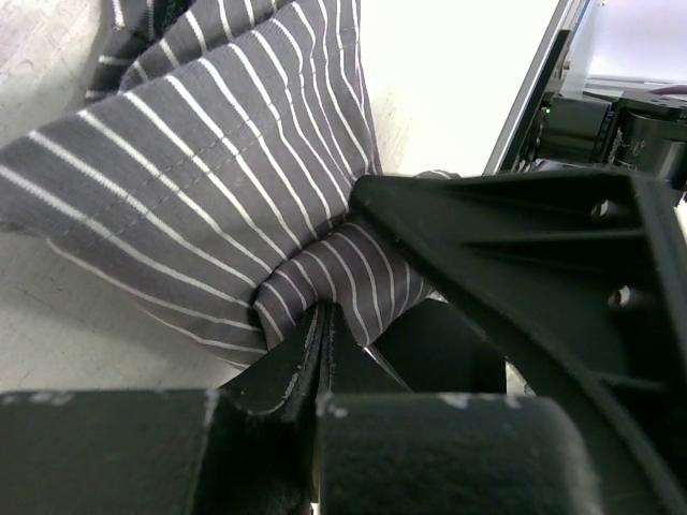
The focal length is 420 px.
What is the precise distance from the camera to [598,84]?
2.089 feet

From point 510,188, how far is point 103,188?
109mm

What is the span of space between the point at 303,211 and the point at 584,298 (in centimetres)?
8.6

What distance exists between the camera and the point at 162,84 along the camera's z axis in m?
0.09

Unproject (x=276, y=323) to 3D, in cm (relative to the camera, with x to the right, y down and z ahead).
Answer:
(-2.1, 1.9, 13.5)

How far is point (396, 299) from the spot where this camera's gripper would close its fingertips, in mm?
25

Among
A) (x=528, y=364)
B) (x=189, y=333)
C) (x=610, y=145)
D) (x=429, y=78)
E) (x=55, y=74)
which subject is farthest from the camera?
(x=610, y=145)

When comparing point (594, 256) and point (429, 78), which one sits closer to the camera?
point (594, 256)

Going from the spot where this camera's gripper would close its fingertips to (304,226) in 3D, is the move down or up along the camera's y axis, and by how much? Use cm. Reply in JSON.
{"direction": "up", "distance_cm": 2.9}

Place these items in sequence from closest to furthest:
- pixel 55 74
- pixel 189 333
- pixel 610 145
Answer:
pixel 55 74, pixel 189 333, pixel 610 145

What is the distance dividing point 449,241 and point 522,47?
0.28 metres

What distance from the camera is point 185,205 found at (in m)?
0.11

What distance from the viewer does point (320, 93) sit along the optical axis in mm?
136

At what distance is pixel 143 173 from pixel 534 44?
35.9 cm

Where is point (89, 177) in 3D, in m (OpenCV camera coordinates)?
(-0.053, -0.018, 0.088)

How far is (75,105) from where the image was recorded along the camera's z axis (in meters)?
0.08

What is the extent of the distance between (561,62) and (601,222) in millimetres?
383

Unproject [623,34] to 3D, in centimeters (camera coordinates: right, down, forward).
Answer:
(41.6, -33.6, 61.5)

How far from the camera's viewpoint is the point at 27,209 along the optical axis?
8.1 cm

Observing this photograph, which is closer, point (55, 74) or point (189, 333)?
point (55, 74)

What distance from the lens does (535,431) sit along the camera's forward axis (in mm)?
31

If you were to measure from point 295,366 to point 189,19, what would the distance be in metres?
0.08

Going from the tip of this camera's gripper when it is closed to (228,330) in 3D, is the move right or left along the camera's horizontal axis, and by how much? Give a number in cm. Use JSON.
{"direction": "left", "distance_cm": 3.0}

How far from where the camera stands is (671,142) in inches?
12.94

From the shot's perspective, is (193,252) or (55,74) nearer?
(55,74)

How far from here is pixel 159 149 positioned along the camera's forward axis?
0.323ft

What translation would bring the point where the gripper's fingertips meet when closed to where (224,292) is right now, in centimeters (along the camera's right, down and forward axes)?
(-3.0, -0.8, -2.3)
